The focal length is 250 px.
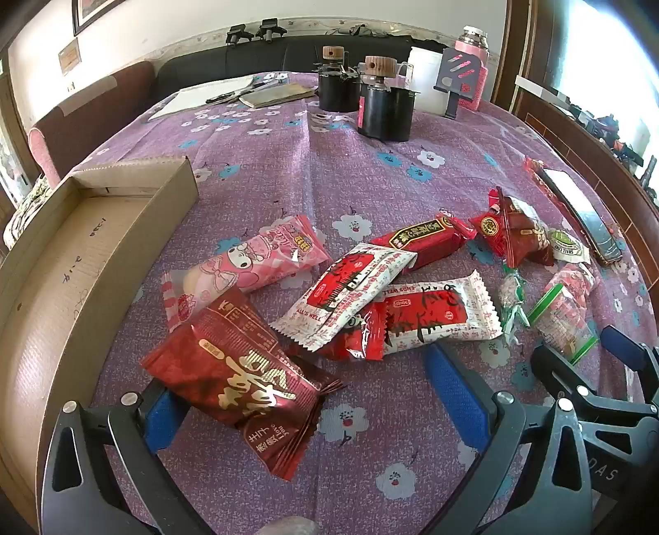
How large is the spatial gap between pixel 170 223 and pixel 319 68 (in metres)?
0.343

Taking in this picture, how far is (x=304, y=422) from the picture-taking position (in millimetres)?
82

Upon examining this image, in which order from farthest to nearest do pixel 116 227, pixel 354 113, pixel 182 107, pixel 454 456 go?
pixel 182 107
pixel 354 113
pixel 116 227
pixel 454 456

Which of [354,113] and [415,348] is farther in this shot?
[354,113]

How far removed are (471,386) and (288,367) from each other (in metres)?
0.068

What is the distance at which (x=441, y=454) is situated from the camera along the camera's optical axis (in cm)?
8.3

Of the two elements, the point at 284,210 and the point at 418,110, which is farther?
the point at 418,110

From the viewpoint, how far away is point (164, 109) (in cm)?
38.3

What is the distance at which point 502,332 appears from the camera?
113 mm

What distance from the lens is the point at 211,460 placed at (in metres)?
0.083

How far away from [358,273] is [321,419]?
0.225 feet

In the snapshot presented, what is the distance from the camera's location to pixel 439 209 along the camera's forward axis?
0.176 meters

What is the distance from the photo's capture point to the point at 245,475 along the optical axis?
8.0cm

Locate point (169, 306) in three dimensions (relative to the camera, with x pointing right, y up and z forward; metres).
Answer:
(-0.079, -0.020, 0.119)

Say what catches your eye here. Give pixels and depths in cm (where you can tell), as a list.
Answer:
- open cardboard box [62, 264]
- purple flowered tablecloth [330, 165]: 20.5 cm
- dark red packet [239, 379]: 8.1 cm
- white cup [426, 82]: 27.2 cm
- pink packet [255, 264]: 12.7 cm

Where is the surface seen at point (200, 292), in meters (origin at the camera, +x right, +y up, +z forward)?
(-0.058, -0.011, 0.118)

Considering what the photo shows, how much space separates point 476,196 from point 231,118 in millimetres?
328

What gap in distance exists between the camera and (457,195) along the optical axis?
188mm
